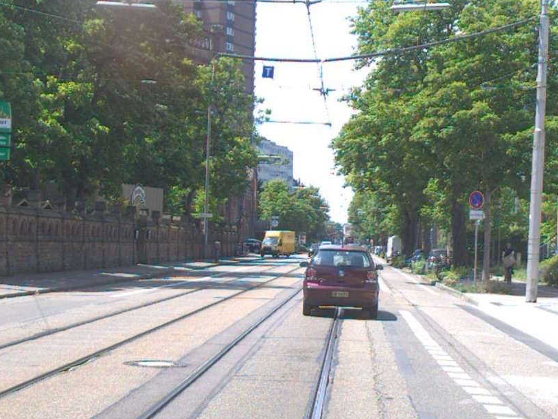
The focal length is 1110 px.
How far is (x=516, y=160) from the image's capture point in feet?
128

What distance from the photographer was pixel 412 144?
48234 millimetres

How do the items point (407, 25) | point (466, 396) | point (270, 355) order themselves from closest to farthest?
point (466, 396), point (270, 355), point (407, 25)

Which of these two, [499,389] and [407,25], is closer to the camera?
[499,389]

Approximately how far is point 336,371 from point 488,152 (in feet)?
89.8

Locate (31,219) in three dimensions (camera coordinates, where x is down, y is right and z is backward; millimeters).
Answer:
(355, -8700, -39794)

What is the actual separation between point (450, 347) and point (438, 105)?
75.8 feet

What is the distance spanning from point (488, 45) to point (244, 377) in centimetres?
2821

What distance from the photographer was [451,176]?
4105 centimetres

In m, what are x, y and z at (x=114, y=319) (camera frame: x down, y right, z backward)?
(1.98, -3.09, -21.11)

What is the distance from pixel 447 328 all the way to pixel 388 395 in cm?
1032

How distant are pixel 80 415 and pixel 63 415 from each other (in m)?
0.15

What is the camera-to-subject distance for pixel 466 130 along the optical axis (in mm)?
38235

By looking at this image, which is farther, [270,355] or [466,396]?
[270,355]

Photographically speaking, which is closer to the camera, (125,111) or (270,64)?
(270,64)

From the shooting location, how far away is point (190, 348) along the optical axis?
15717 mm

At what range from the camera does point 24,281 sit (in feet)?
117

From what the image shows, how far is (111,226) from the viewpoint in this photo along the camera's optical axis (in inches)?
2079

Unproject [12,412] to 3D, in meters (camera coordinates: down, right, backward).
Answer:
(1.66, -2.28, -9.65)

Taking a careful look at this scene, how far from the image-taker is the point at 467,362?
14938 millimetres

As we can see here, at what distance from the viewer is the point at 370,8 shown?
47948mm

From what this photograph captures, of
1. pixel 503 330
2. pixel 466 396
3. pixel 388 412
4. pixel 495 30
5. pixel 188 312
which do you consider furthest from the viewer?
pixel 495 30

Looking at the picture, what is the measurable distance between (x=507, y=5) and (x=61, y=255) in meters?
19.6
